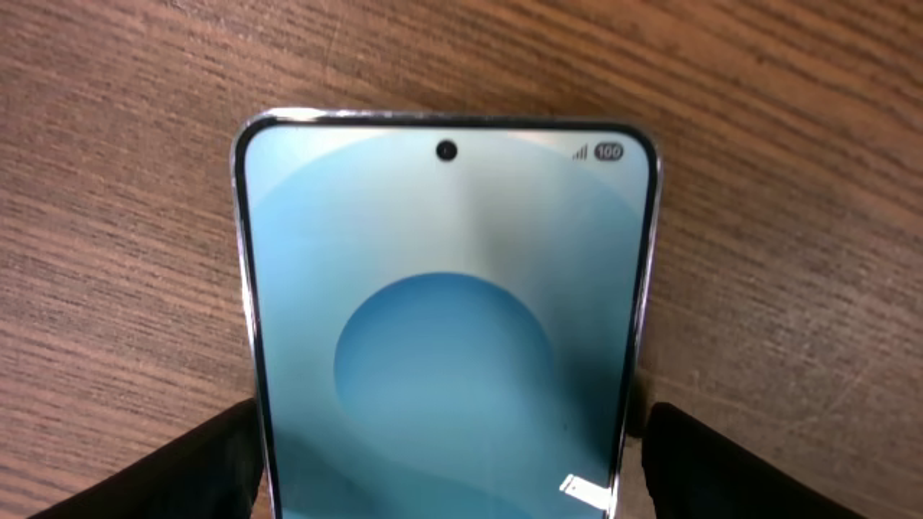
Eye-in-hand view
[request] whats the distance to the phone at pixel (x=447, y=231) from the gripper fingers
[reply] Close to 1.7in.
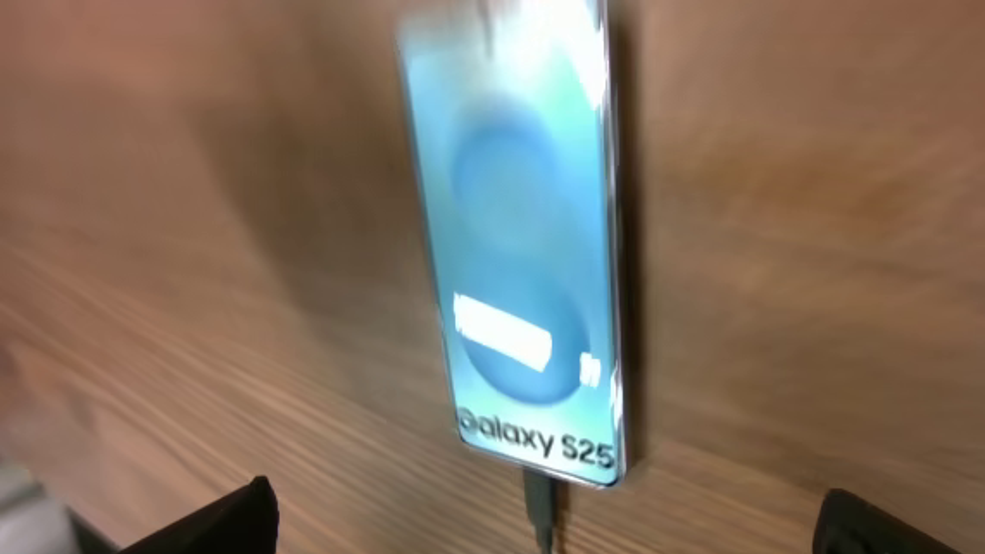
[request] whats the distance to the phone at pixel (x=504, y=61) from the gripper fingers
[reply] Close to 4.6in.
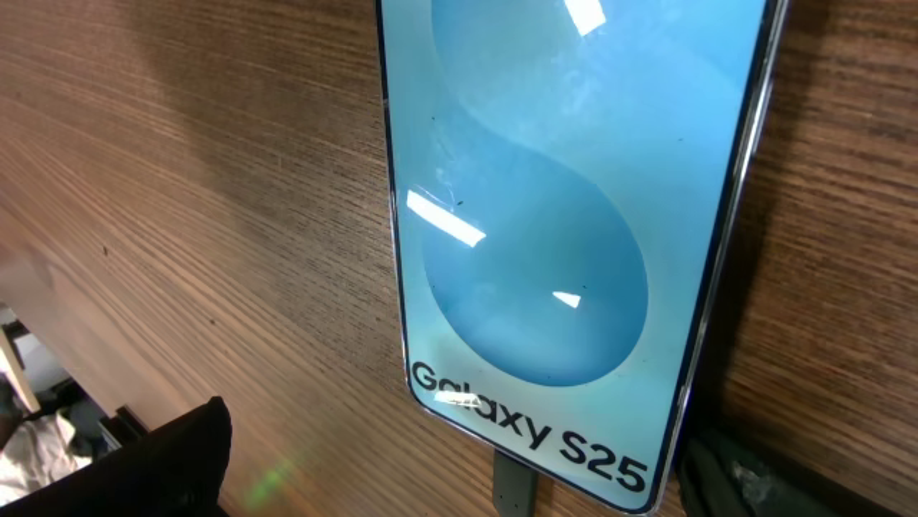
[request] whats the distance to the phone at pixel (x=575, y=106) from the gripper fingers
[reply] Close to 2.6in.
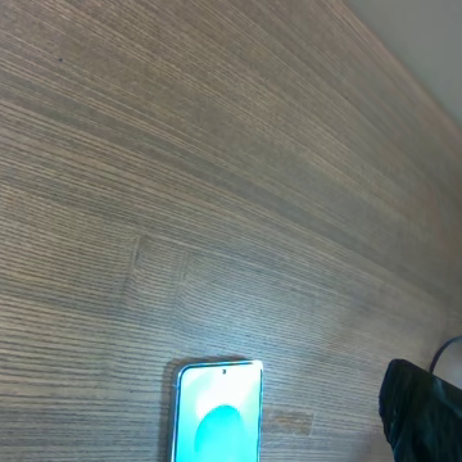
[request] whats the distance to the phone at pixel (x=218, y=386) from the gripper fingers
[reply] Close to 7.1in.
